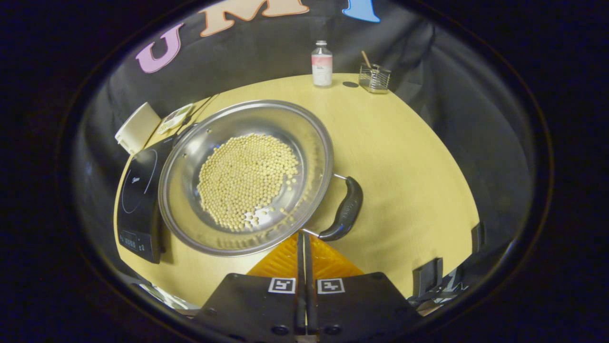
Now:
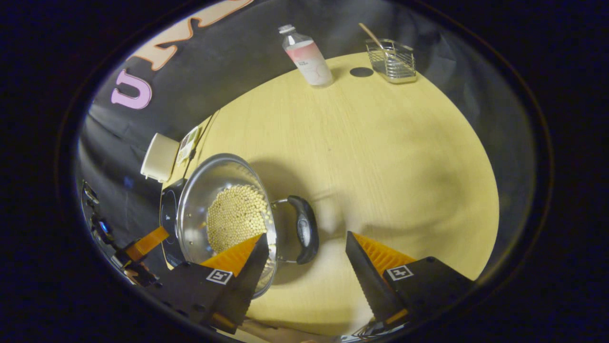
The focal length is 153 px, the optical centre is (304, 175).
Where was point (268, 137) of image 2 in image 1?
hidden
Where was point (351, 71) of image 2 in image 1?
[343, 83]
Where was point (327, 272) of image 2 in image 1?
hidden
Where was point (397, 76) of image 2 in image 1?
[376, 88]
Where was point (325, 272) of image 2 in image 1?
hidden
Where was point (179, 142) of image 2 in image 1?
[162, 117]
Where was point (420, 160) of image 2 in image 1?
[393, 128]
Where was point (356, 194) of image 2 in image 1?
[358, 141]
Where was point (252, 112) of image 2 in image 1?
[261, 96]
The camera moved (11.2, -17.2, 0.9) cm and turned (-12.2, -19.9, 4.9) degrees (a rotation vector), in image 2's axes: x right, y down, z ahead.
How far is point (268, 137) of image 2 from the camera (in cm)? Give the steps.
In image 1: hidden, so can't triangulate
Estimated depth ≈ 30.3 cm
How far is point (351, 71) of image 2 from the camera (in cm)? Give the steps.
In image 1: (343, 83)
Lens distortion: too large to triangulate
Estimated depth ≈ 27.1 cm
